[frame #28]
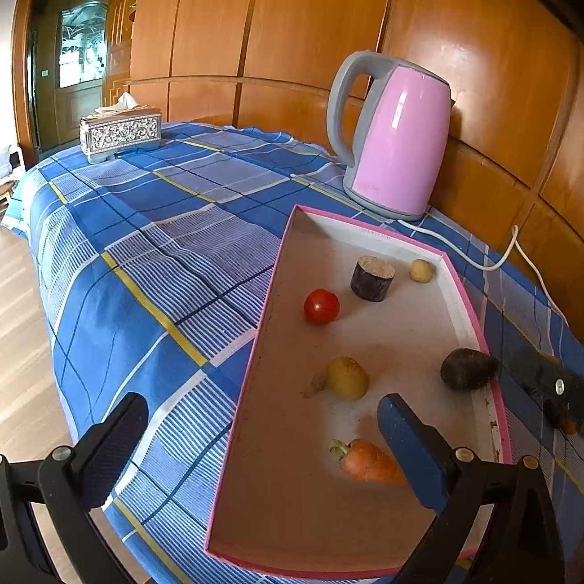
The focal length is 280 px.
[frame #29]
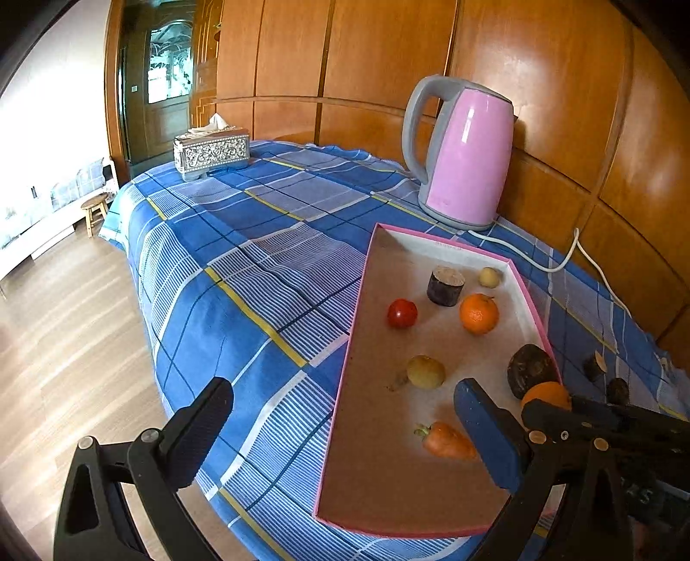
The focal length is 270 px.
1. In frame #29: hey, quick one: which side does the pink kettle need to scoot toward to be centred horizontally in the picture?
left
